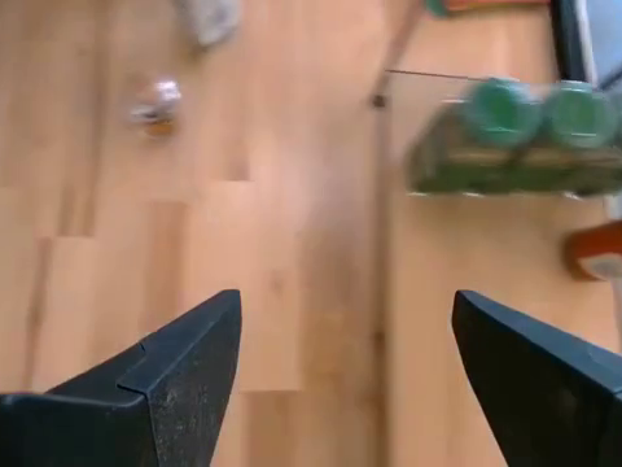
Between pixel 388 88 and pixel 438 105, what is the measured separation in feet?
0.152

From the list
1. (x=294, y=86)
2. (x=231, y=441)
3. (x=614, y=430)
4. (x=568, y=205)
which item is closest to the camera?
(x=614, y=430)

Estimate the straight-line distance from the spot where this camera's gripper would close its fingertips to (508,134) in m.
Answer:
0.191

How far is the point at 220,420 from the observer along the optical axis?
9.1 centimetres

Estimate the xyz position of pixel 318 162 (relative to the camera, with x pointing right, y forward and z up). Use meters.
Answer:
(0.007, 0.393, 0.066)

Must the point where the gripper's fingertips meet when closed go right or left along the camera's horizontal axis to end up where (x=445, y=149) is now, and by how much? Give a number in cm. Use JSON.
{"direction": "right", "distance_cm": 7.9}

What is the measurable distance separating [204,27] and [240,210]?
0.165 metres

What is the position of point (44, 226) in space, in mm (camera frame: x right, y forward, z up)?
(-225, 353, 6)

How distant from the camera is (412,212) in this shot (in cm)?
34.6

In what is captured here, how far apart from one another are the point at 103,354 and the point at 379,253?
0.247m

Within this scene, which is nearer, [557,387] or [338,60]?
[557,387]

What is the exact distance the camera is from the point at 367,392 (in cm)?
35.5

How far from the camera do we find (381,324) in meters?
0.368

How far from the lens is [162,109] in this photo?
1.150 ft

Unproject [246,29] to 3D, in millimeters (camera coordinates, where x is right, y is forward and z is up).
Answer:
(-63, 413, 200)

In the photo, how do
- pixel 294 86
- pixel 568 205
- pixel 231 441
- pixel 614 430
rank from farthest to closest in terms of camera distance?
pixel 294 86, pixel 568 205, pixel 231 441, pixel 614 430

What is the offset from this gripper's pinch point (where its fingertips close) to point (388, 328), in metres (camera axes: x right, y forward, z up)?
(0.050, 0.220, -0.055)

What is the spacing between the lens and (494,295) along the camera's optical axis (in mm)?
339

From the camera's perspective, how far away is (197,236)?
36.6 cm

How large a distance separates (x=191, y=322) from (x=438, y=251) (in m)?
0.287

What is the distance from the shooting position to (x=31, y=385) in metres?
0.327

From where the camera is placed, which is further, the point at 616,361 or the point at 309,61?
the point at 309,61

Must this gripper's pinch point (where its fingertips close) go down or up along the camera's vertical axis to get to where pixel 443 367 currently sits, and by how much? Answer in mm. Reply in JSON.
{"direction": "down", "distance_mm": 84}

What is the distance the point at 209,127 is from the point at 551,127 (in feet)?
0.906

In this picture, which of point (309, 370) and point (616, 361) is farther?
point (309, 370)

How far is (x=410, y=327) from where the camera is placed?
12.85 inches

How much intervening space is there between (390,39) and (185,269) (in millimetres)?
304
